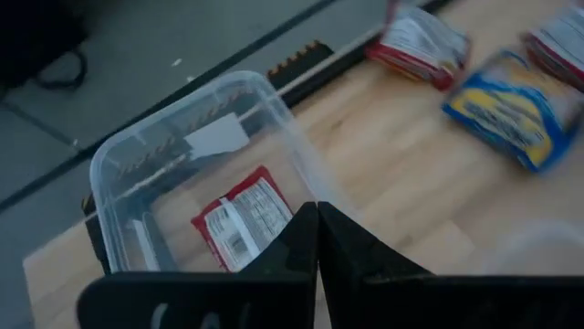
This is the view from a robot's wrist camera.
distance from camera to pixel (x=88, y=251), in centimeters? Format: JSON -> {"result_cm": 41.1}
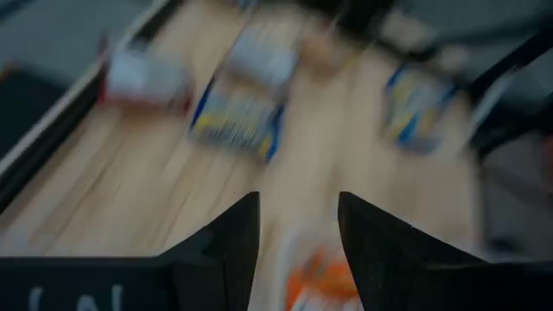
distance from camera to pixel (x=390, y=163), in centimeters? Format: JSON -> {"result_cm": 54.9}
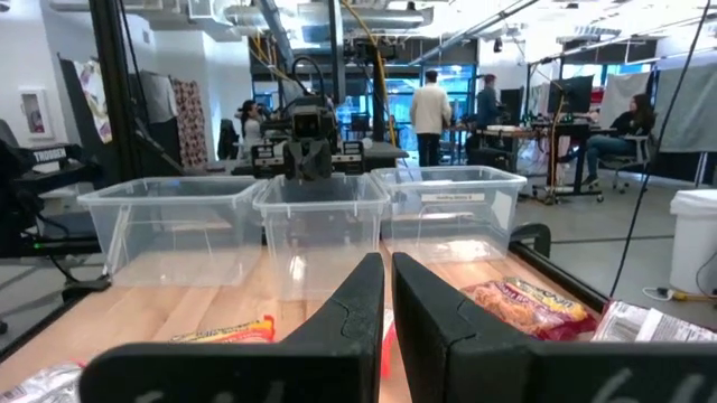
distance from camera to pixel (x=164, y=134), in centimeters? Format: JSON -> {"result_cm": 506.5}
